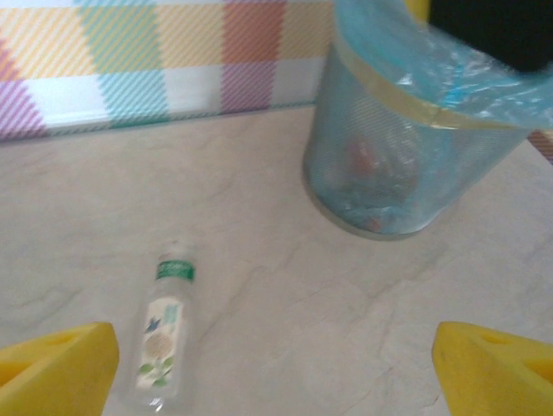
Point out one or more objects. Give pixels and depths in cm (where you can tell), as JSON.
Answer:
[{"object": "clear bottle", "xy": [163, 336]}, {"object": "bin", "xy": [384, 173], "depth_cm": 37.4}, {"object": "checked wall", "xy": [128, 66], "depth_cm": 47.1}, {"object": "pale table", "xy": [347, 333], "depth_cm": 39.5}]

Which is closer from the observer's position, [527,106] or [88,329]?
[88,329]

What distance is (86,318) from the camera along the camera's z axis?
1.179 ft

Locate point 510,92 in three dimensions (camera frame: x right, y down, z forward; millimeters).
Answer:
(166, -82, 247)

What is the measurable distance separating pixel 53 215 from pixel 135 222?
0.098m

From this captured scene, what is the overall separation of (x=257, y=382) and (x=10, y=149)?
17.51 inches

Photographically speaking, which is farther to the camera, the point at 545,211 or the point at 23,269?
the point at 545,211

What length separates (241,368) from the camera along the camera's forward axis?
35.6 cm

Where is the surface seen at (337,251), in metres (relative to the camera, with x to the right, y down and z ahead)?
(0.080, 0.057, 0.455)

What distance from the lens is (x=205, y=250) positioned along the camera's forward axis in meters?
0.426

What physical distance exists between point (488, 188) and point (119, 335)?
1.899ft

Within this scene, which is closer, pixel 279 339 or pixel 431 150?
pixel 431 150

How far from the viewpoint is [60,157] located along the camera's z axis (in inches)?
18.51

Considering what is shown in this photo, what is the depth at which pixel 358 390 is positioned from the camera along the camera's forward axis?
361 mm

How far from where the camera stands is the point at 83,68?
45.1 centimetres

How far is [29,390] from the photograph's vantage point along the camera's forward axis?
0.061m

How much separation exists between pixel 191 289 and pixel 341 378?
0.605ft

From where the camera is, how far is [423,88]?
267mm
